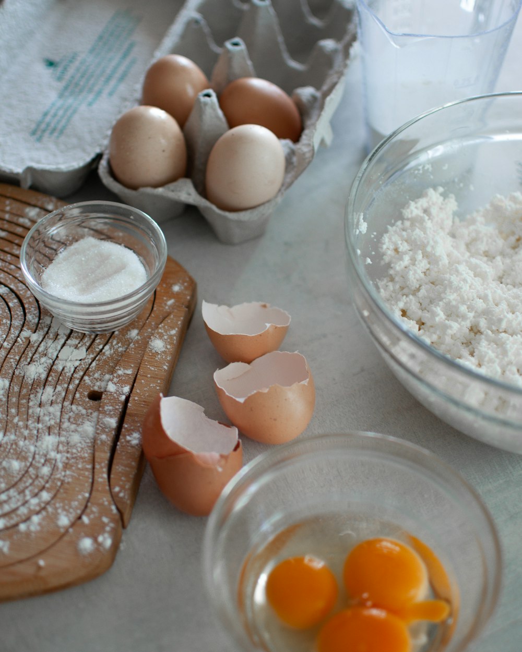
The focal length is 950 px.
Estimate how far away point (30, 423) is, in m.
0.455
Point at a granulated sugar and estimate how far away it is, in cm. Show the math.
Position in the image: (94, 271)
Opposite edges: (42, 276), (143, 267)
Size in pixels = √((143 - 42)² + (276 - 267)²) = 101 px
Real size ≈ 5.3 cm
Depth = focal length · real size / size in pixels = 950 · 5.3 / 101 = 49.9 cm
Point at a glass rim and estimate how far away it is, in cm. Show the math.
Position in the image: (96, 304)
Opposite edges: (25, 275), (166, 240)
Size in pixels = √((166 - 25)² + (275 - 240)²) = 145 px
Real size ≈ 7.3 cm
Depth = focal length · real size / size in pixels = 950 · 7.3 / 145 = 47.8 cm
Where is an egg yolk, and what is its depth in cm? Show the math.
Position in the image: (385, 574)
Opposite edges: (344, 564), (427, 584)
Size in pixels = √((427 - 344)² + (584 - 564)²) = 85 px
Real size ≈ 3.6 cm
Depth = focal length · real size / size in pixels = 950 · 3.6 / 85 = 40.2 cm
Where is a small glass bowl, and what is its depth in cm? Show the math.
Position in the image: (99, 229)
Opposite edges: (21, 266), (166, 252)
Size in pixels = √((166 - 21)² + (266 - 252)²) = 146 px
Real size ≈ 7.8 cm
Depth = focal length · real size / size in pixels = 950 · 7.8 / 146 = 50.8 cm
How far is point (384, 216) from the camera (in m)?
0.507
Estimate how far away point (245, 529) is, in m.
0.429
